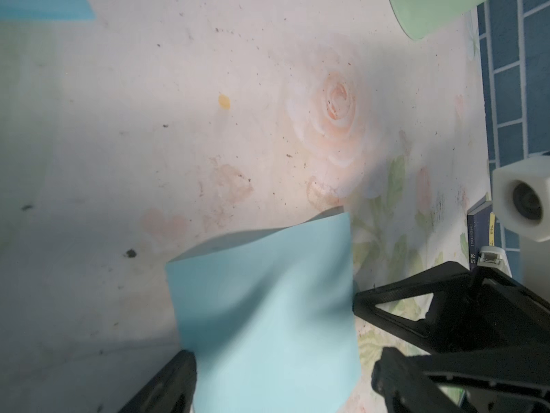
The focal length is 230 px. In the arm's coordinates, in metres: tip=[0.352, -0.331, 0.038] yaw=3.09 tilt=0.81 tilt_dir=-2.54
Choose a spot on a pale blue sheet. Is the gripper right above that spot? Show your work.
Pale blue sheet: at (261, 297)
Going straight down, the gripper lands at: (254, 329)
Error right in the picture ≈ 0.004 m
Error up in the picture ≈ 0.013 m
Picture right, in the arm's axes = (cos(yaw), sin(yaw)) = (cos(3.09), sin(3.09)) = (-0.999, 0.052)
Picture up, in the arm's axes = (-sin(yaw), cos(yaw)) = (-0.052, -0.999)
Move = error right * picture right + error up * picture up = 0.004 * (-0.999, 0.052) + 0.013 * (-0.052, -0.999) = (-0.005, -0.013) m
Goal = tip + move = (0.352, -0.331) + (-0.005, -0.013) = (0.347, -0.344) m
Length of the move = sqrt((-0.005)^2 + (-0.013)^2) = 0.014 m
Lined up (within 0.02 m)? 0.014 < 0.02, so yes
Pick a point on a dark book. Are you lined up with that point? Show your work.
Dark book: at (481, 215)
Going straight down, the gripper lands at: (254, 329)
Error right in the picture ≈ 0.424 m
Error up in the picture ≈ 0.053 m
Picture right, in the arm's axes = (cos(yaw), sin(yaw)) = (cos(3.09), sin(3.09)) = (-0.999, 0.052)
Picture up, in the arm's axes = (-sin(yaw), cos(yaw)) = (-0.052, -0.999)
Move = error right * picture right + error up * picture up = 0.424 * (-0.999, 0.052) + 0.053 * (-0.052, -0.999) = (-0.426, -0.031) m
Goal = tip + move = (0.352, -0.331) + (-0.426, -0.031) = (-0.074, -0.362) m
Length of the move = sqrt((-0.426)^2 + (-0.031)^2) = 0.427 m
Lined up (within 0.02 m)? 0.427 >= 0.02, so no
